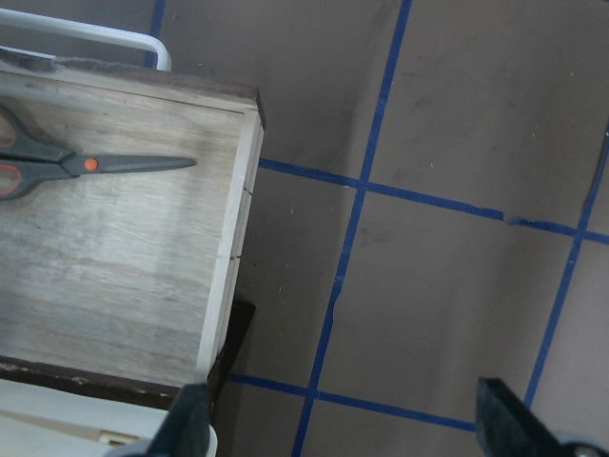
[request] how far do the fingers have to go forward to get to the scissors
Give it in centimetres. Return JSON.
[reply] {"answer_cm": 19.6}
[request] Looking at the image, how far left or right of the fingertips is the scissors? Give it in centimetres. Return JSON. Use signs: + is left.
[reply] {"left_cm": 23.2}
